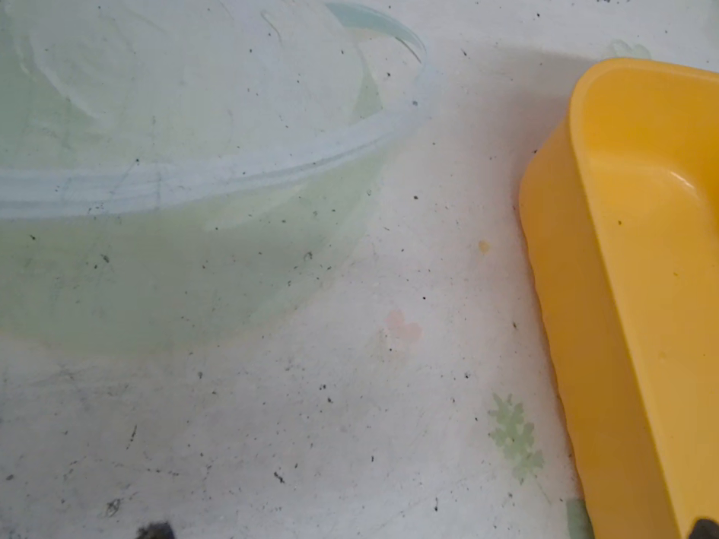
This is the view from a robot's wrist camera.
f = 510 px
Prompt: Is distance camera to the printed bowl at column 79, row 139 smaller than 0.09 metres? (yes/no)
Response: No.

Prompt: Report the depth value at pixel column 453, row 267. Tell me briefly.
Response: 0.240 metres.

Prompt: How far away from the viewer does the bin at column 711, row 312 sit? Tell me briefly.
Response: About 0.269 metres.

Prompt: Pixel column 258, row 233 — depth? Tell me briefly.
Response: 0.223 metres.

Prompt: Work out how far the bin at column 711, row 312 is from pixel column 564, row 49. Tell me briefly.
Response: ~0.178 metres

